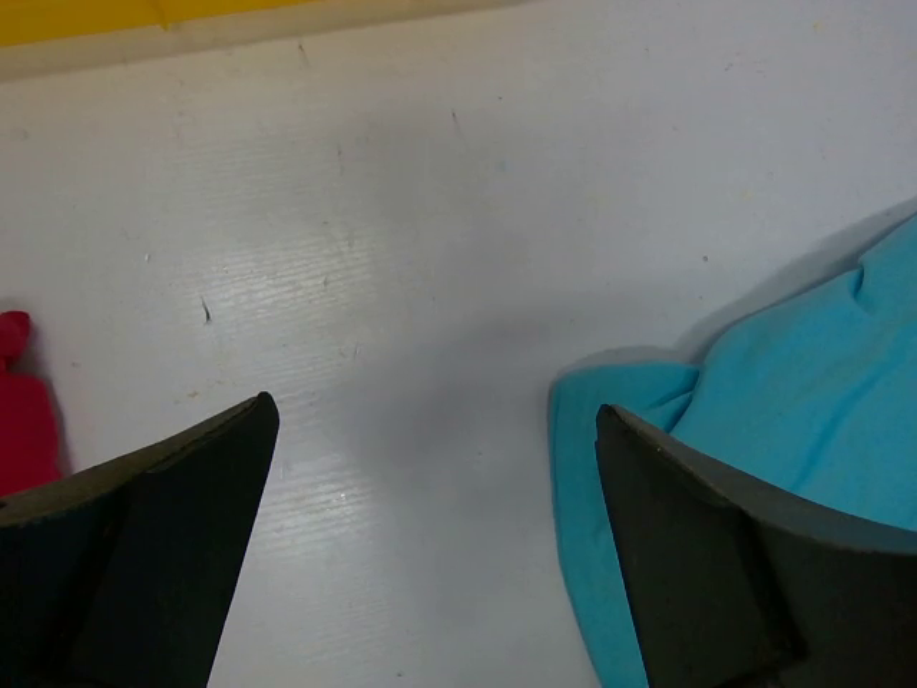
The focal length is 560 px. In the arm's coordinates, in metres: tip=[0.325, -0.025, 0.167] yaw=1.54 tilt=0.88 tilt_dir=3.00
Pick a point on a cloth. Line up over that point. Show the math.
Cloth: at (800, 397)
Spot straight below the gripper: (408, 376)
Gap right in the image ~ 0.210 m
Gap up in the image ~ -0.009 m
Image right, in the arm's axes = (cos(yaw), sin(yaw)) = (cos(1.54), sin(1.54)) = (0.031, 1.000)
Image up, in the arm's axes = (-sin(yaw), cos(yaw)) = (-1.000, 0.031)
Move = gap right * image right + gap up * image up = 0.210 * (0.031, 1.000) + (-0.009) * (-1.000, 0.031) = (0.016, 0.210) m
Target = tip + move = (0.325, -0.025) + (0.016, 0.210) = (0.341, 0.185) m
Length of the move = sqrt(0.016**2 + 0.210**2) = 0.211 m
Already lined up (within 0.02 m)? 0.211 >= 0.02, so no
